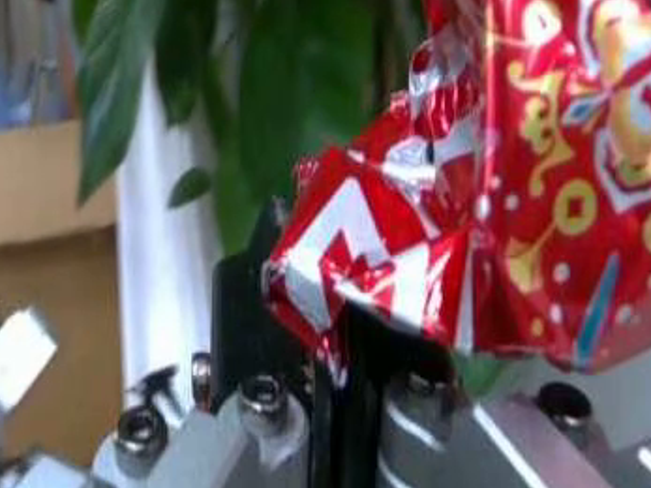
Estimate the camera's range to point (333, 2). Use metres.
The z-distance from the camera to point (333, 2) is 0.595 metres.
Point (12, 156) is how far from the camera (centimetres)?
The camera sees point (12, 156) at a depth of 106.7 centimetres.
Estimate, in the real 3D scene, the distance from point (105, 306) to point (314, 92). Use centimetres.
The distance from point (105, 306) to point (314, 92) is 80.1 centimetres.
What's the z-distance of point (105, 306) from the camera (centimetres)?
Point (105, 306) has a depth from the camera of 121.1 centimetres.
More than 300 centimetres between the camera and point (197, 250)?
No
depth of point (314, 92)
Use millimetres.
From the lens, point (314, 92) is about 578 millimetres away.
